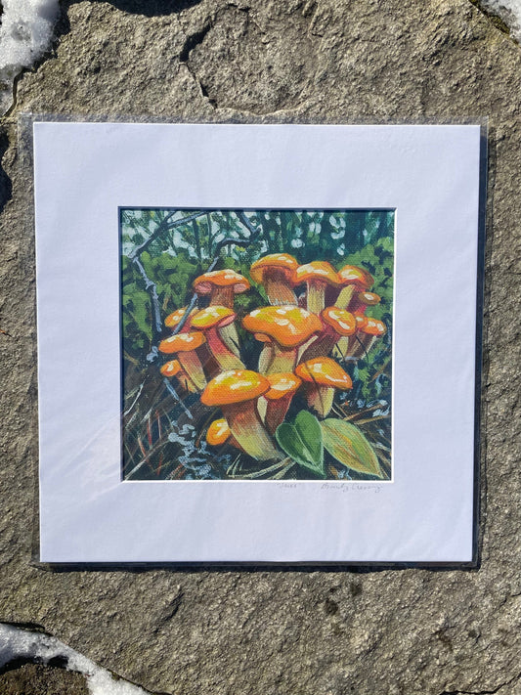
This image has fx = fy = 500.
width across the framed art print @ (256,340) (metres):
0.32
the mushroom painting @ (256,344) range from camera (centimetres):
34
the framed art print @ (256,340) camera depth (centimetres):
34
